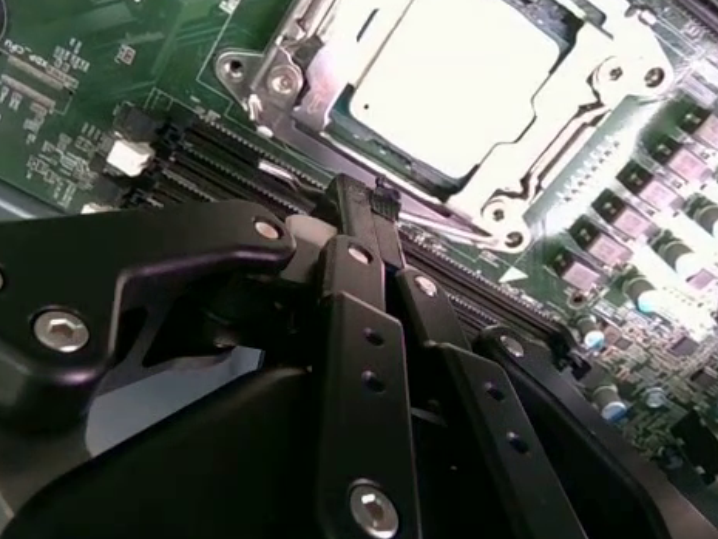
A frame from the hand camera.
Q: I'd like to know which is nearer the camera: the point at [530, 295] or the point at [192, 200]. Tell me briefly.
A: the point at [192, 200]
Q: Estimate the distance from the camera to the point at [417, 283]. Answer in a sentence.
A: I'd say 12.7 centimetres.
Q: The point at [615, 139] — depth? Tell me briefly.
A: Estimated at 17.2 centimetres.
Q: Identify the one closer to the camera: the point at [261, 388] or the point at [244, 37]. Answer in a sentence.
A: The point at [261, 388] is closer.
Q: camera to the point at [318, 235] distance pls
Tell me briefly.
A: Somewhere near 13.0 centimetres.
